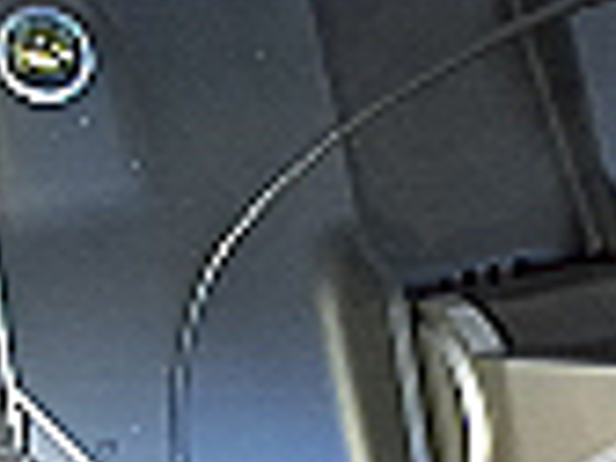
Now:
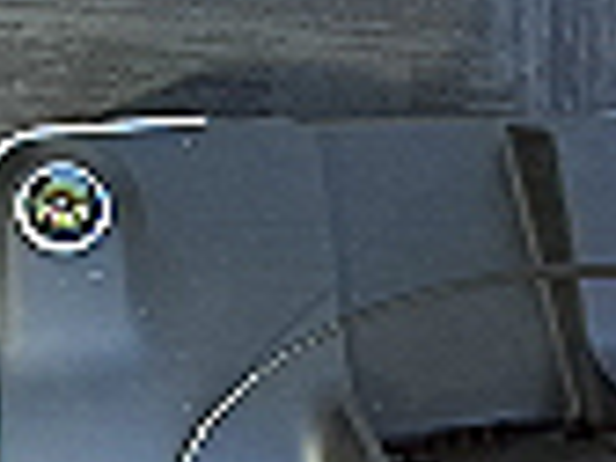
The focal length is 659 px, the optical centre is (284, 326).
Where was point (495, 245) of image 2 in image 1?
[499, 82]
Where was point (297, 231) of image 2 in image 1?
[289, 69]
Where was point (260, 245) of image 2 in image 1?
[252, 86]
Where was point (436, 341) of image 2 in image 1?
[445, 182]
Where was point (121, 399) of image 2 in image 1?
[124, 250]
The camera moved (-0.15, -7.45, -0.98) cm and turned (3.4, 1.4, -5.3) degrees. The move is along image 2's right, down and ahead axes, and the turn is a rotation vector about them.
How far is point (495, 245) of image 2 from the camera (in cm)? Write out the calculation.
Match in image 1: (499, 82)
Lens distortion: small
Without the rotation = (499, 82) rotated by (-3.4, -1.4, 5.3) degrees = (497, 147)
Parallax in y = 147 - 245 = -98 px
Pixels from centre = 147 - 326 = -179 px
Depth = (focal length * move down - pixels from centre * move ahead) / parallax = (659 * (-7.45) - (-179) * (-0.98)) / (-98) = (-4909.55 - 175.42) / (-98) = -5084.97 / (-98) = 51.9 cm
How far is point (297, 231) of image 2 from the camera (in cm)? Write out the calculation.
Match in image 1: (289, 69)
Lens distortion: small
Without the rotation = (289, 69) rotated by (-3.4, -1.4, 5.3) degrees = (294, 114)
Parallax in y = 114 - 231 = -117 px
Pixels from centre = 114 - 326 = -212 px
Depth = (focal length * move down - pixels from centre * move ahead) / parallax = (659 * (-7.45) - (-212) * (-0.98)) / (-117) = (-4909.55 - 207.76) / (-117) = -5117.31 / (-117) = 43.7 cm
